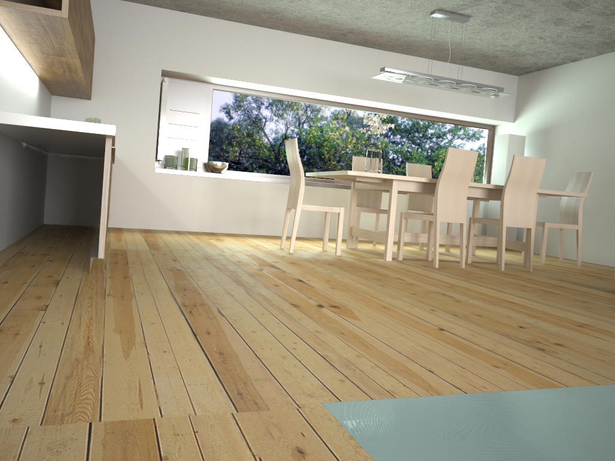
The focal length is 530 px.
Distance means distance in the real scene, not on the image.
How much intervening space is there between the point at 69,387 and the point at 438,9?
500 cm

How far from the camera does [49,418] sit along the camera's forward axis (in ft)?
3.75

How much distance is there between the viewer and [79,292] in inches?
95.4

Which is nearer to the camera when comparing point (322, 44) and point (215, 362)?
point (215, 362)

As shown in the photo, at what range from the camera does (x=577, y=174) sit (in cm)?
591

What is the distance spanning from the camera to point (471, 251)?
5.08 meters

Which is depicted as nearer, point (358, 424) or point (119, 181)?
point (358, 424)

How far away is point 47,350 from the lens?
1587 millimetres

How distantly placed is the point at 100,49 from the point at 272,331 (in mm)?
4761

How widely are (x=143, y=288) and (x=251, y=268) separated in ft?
3.55

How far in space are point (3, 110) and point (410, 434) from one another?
3.14 meters

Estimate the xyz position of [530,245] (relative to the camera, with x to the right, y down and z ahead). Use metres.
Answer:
(2.01, 0.28, 4.81)

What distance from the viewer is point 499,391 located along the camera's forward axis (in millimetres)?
1542

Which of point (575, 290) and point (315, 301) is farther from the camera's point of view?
point (575, 290)

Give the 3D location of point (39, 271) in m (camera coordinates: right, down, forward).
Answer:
(-1.43, 0.31, 2.85)

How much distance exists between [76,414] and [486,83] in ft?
23.8

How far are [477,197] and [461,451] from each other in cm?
447

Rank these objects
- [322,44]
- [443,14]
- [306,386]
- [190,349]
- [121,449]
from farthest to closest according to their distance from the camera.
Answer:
[322,44] > [443,14] > [190,349] > [306,386] > [121,449]

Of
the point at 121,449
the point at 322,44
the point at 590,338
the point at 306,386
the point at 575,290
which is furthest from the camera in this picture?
the point at 322,44

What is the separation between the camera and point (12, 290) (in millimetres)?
2339

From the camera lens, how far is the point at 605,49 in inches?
239

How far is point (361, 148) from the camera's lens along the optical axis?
7.27 metres

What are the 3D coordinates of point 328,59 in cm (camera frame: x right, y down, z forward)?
(26, -192, 657)
